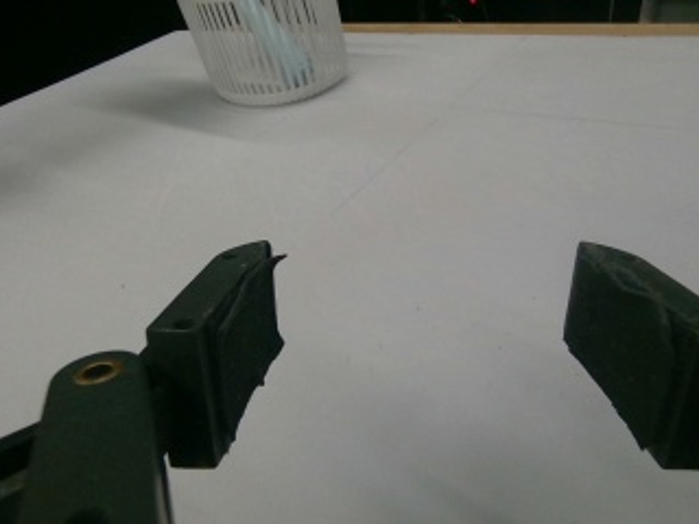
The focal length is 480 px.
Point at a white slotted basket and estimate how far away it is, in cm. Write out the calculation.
Location: (269, 42)
Edges: (199, 52), (344, 52)
Size in the image = 344 − 199 = 145 px
Real size ≈ 11.5 cm
Depth = focal length × real size / size in the image = 480 × 11.5 / 145 = 38.1 cm
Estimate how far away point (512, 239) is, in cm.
21.5
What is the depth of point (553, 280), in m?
0.193
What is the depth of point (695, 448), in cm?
7.5
